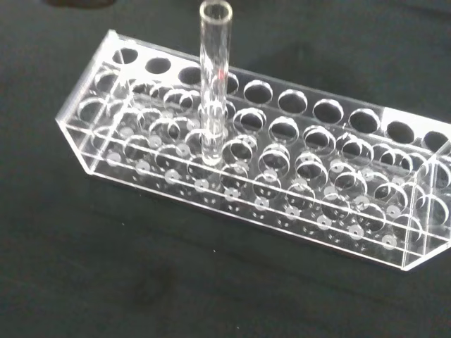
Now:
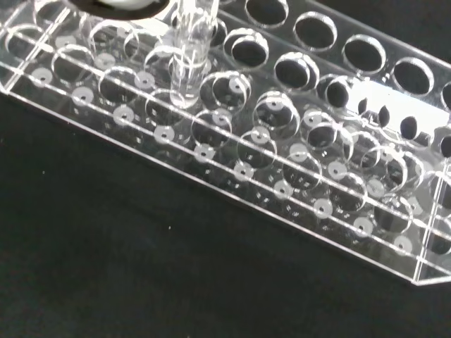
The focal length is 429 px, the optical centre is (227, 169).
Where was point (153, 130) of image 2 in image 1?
[193, 183]
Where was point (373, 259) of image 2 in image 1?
[369, 255]
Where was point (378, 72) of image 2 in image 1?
[339, 123]
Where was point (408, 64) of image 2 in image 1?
[360, 113]
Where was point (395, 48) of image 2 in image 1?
[349, 104]
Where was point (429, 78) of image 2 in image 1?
[376, 120]
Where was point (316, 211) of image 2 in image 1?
[319, 225]
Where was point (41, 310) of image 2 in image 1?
[135, 319]
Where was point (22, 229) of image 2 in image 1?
[114, 265]
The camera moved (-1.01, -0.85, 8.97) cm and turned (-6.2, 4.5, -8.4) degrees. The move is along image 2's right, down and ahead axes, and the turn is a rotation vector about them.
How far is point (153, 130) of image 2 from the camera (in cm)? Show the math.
In image 1: (193, 183)
Lens distortion: small
Corrected for the turn = (193, 183) rotated by (6.2, -4.5, 8.4) degrees = (160, 129)
Shift in x = 160 - 153 = 7 px, too small to triangulate
Estimated depth: about 23.4 cm
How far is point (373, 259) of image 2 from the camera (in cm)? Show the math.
In image 1: (369, 255)
Lens distortion: small
Corrected for the turn = (369, 255) rotated by (6.2, -4.5, 8.4) degrees = (320, 223)
Shift in x = 320 - 373 = -53 px
Pixels from centre = 320 - 227 = 93 px
Depth = (focal length * move right - pixels from centre * move ahead) / shift = (429 * (-1.01) - 93 * 8.97) / (-53) = (-433.29 - 834.21) / (-53) = -1267.5 / (-53) = 23.9 cm
